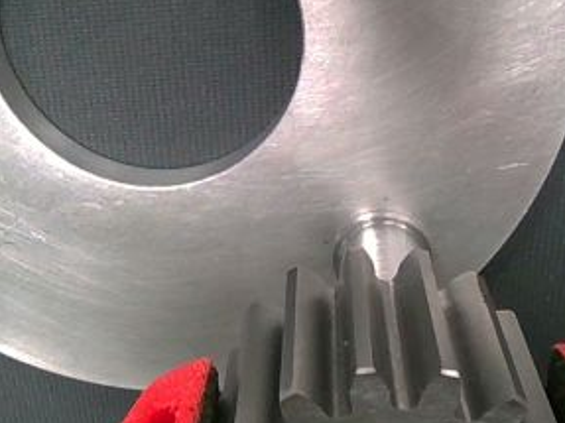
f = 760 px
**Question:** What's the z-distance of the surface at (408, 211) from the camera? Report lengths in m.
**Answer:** Around 0.127m

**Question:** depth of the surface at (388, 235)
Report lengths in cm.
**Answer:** Around 12.4cm

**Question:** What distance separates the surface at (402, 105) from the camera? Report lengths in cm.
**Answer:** Around 11.9cm

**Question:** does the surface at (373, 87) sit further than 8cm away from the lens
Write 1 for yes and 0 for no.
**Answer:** 1

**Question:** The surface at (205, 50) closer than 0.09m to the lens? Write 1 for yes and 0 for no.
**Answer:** 0

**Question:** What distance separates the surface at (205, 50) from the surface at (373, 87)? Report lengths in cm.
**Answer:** Around 2.8cm

